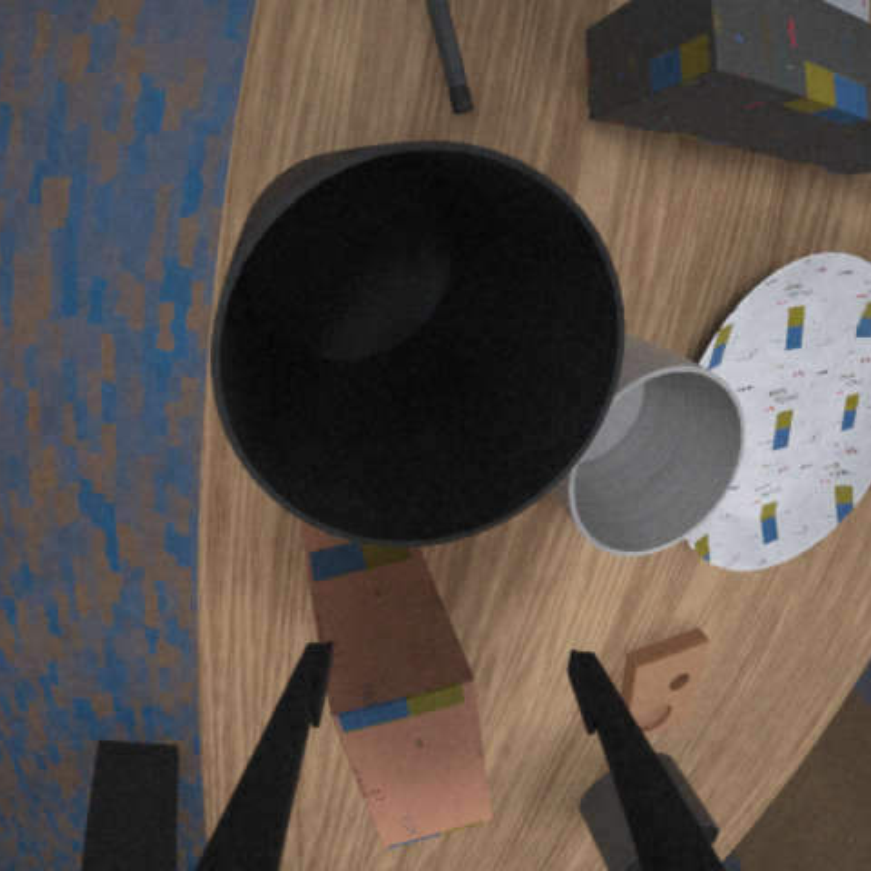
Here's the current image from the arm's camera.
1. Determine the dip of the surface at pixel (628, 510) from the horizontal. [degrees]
roughly 87 degrees
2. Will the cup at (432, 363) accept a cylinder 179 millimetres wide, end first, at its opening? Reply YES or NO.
NO
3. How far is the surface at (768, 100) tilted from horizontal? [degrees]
roughly 79 degrees
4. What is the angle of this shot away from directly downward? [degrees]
roughly 29 degrees
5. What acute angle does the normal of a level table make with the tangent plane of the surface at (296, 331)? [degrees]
roughly 90 degrees
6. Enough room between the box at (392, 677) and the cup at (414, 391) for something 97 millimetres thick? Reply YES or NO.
NO
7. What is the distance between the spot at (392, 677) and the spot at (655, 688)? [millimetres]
roughly 280 millimetres
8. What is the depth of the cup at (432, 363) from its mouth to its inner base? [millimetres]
roughly 132 millimetres
